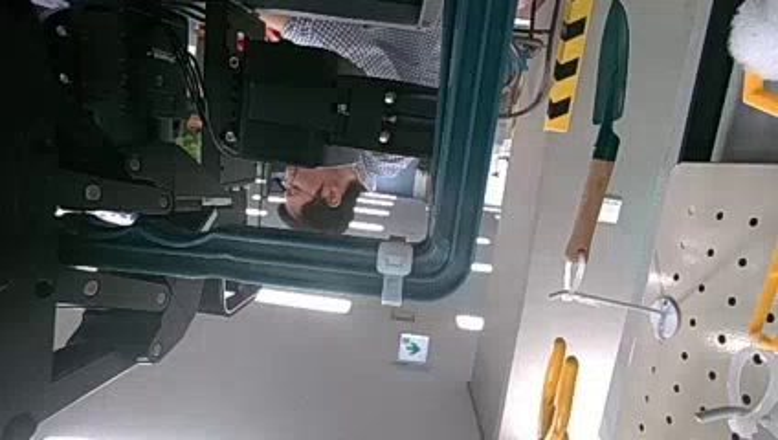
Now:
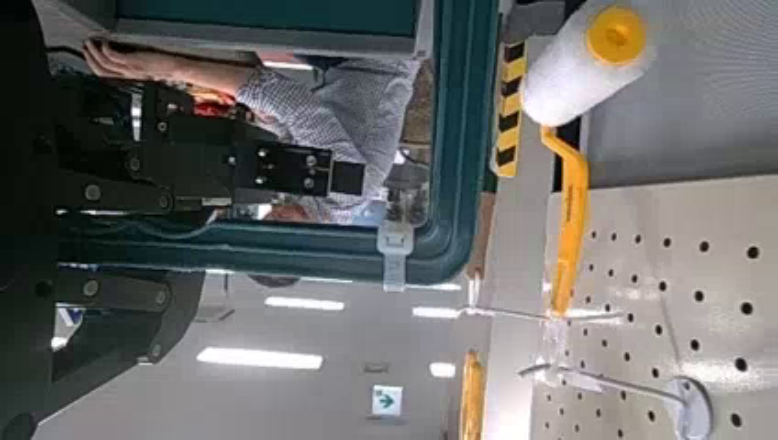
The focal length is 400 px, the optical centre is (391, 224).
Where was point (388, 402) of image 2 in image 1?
[414, 349]
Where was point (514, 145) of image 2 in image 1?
[570, 96]
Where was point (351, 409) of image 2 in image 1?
[377, 355]
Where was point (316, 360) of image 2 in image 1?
[344, 304]
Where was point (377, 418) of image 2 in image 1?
[402, 364]
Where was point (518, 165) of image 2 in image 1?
[571, 120]
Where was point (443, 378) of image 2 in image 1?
[470, 331]
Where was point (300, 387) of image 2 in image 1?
[329, 330]
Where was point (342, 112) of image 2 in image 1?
[394, 54]
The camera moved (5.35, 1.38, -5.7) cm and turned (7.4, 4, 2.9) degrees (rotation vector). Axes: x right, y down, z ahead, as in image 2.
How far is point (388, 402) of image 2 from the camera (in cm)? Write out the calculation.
Same point in image 1: (414, 349)
Lens distortion: small
Corrected for the turn = (414, 349) rotated by (-7.4, -4, -2.9) degrees = (394, 407)
Disparity in x = 394 − 388 = 6 px, too small to triangulate
Depth ≈ 321.4 cm
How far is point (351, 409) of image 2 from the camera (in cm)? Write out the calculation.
Same point in image 1: (377, 355)
Lens distortion: small
Corrected for the turn = (377, 355) rotated by (-7.4, -4, -2.9) degrees = (356, 417)
Disparity in y = 417 − 409 = 8 px, too small to triangulate
Depth ≈ 318.7 cm
